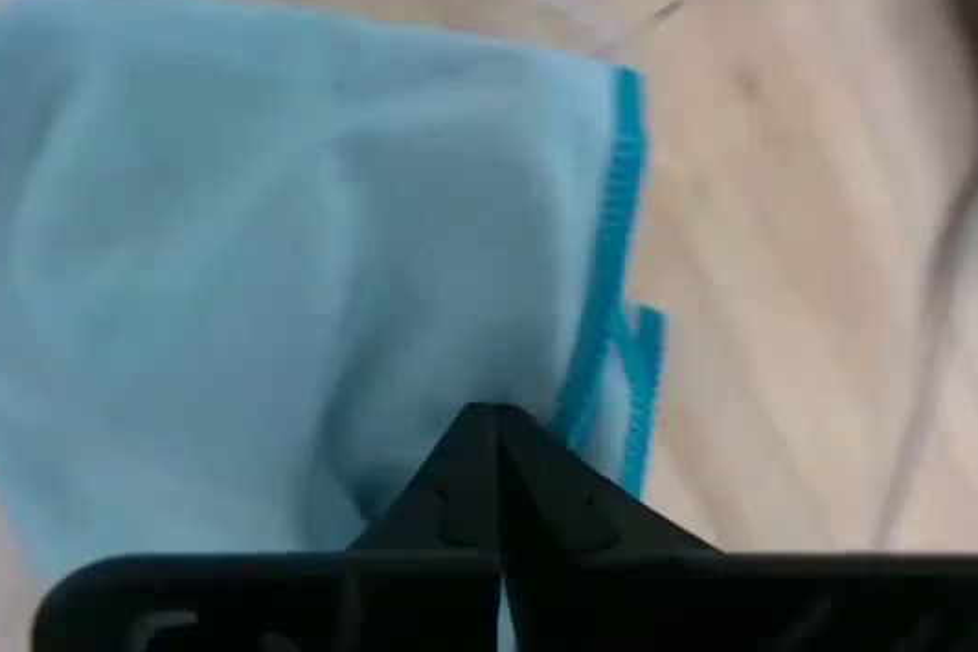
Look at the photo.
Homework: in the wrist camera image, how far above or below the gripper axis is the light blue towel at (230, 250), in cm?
up by 2.6 cm
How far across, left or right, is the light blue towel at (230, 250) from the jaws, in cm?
left by 5.6 cm
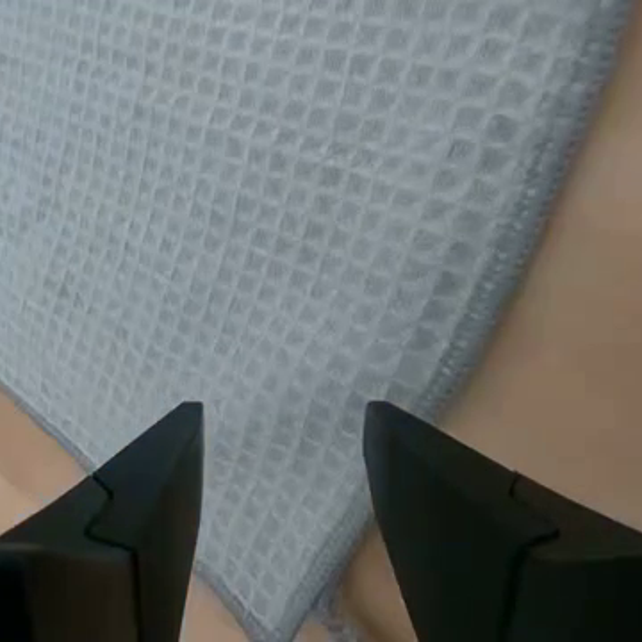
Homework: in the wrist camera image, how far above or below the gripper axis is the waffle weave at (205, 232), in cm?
up by 2.1 cm
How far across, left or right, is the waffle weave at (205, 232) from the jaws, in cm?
left by 2.1 cm
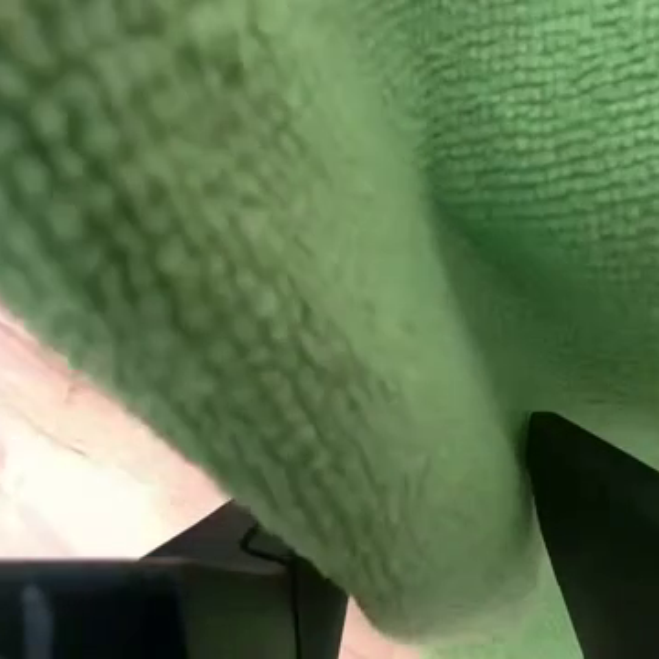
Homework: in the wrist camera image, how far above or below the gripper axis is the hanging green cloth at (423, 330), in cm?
up by 2.9 cm
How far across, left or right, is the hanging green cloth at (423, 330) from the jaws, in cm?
left by 0.7 cm
